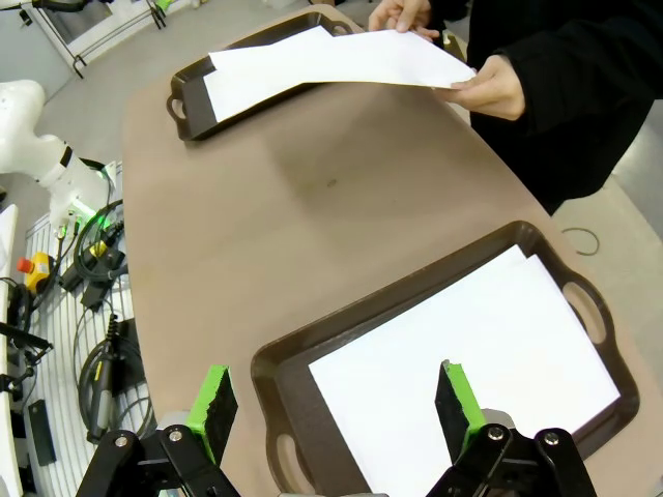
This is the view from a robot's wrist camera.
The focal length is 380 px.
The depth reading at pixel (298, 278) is 19.0 in.
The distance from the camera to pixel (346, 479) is 13.9 in.
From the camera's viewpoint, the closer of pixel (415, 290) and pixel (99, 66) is pixel (415, 290).
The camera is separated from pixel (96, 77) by 110.9 in.
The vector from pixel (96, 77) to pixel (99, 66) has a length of 8.7 in.
